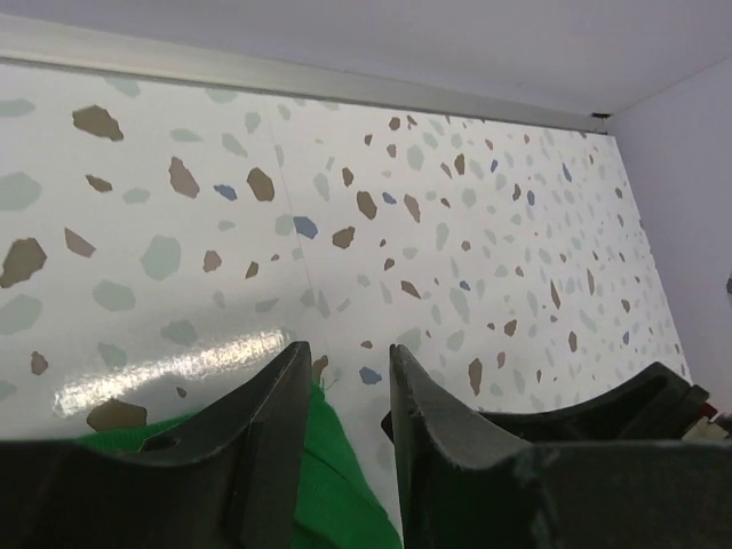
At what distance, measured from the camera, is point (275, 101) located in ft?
0.839

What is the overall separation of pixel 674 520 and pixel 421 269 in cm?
27.0

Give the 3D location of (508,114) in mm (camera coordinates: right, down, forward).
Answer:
(130, -157, 427)

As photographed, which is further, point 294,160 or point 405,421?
point 294,160

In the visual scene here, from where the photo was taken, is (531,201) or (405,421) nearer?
(405,421)

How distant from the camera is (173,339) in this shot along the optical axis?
0.194m

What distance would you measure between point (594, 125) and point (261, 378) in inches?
24.32

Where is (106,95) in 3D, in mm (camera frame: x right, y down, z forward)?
(-121, -83, 200)

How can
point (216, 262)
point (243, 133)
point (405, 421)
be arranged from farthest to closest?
point (243, 133) > point (216, 262) > point (405, 421)

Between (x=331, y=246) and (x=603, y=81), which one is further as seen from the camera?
(x=603, y=81)

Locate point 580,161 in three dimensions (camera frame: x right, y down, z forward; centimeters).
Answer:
(23.1, -13.0, 49.4)

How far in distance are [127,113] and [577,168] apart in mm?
441

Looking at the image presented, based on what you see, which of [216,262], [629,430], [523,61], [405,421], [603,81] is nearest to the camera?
[405,421]

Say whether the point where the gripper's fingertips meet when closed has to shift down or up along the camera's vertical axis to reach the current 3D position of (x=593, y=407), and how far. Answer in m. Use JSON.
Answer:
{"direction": "down", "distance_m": 0.020}

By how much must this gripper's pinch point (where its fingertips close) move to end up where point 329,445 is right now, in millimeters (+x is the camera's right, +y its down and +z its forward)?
(-12, 54, 60)

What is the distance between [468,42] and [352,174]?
14.3cm

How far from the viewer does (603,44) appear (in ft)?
1.259

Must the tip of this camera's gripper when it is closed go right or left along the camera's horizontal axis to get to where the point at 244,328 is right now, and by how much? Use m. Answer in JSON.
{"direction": "left", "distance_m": 0.054}

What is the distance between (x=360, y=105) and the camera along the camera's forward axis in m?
0.302

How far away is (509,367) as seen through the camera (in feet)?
1.096

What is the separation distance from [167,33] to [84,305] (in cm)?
14.4

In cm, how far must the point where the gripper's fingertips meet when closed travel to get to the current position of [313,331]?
9.3

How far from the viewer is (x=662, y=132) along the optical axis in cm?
58.3

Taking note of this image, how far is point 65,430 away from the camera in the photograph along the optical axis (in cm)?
16.4

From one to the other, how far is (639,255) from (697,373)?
19.3 centimetres

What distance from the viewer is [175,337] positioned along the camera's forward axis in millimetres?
194

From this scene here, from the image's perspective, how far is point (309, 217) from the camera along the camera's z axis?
0.253 meters
